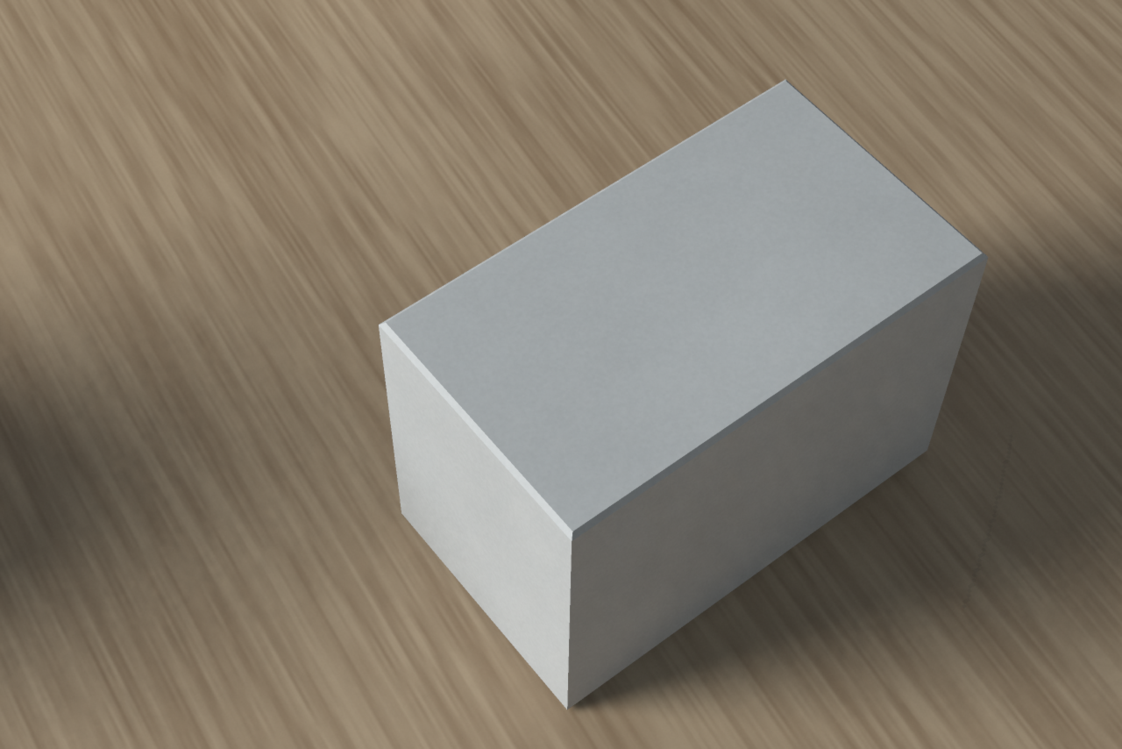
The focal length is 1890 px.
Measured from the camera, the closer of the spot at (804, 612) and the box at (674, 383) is the box at (674, 383).
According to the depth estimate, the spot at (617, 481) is 27 centimeters from the camera.
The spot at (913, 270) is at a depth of 29 centimeters.
